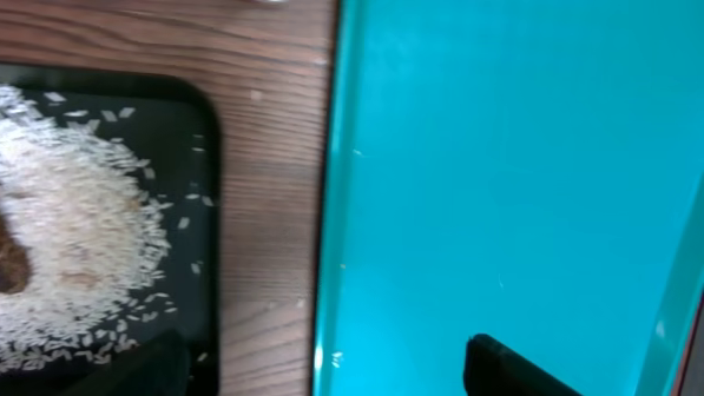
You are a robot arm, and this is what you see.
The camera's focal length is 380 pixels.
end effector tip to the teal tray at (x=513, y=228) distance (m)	0.217
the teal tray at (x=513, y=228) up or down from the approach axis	down
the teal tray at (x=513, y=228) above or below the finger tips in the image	above
